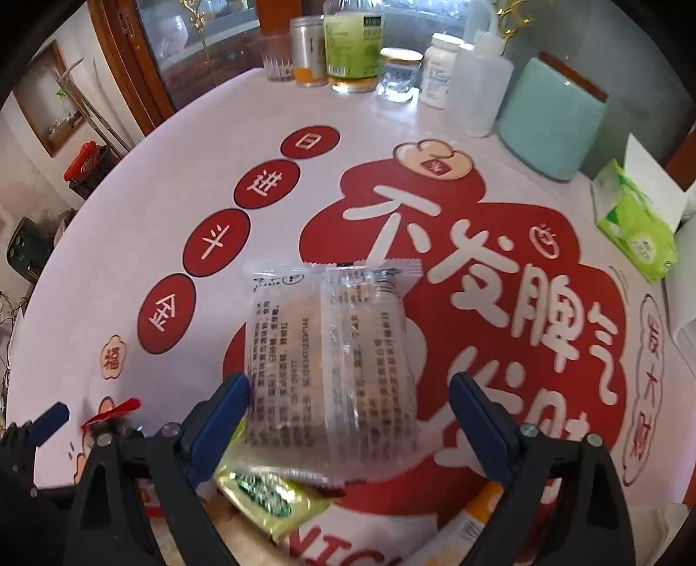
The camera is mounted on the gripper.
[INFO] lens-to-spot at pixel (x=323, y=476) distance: 10 cm
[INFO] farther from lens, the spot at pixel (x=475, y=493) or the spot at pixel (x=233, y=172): the spot at pixel (x=233, y=172)
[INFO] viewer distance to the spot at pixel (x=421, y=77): 23 cm
